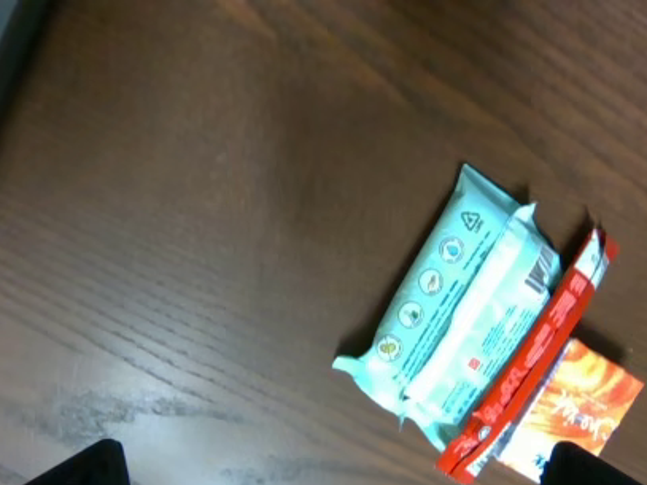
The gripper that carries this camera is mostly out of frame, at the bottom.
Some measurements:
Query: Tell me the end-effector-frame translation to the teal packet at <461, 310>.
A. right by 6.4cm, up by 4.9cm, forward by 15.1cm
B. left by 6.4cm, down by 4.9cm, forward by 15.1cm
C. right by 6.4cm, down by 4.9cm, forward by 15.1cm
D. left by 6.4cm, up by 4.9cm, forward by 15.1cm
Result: C.
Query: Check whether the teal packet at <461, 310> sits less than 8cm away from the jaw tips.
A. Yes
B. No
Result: B.
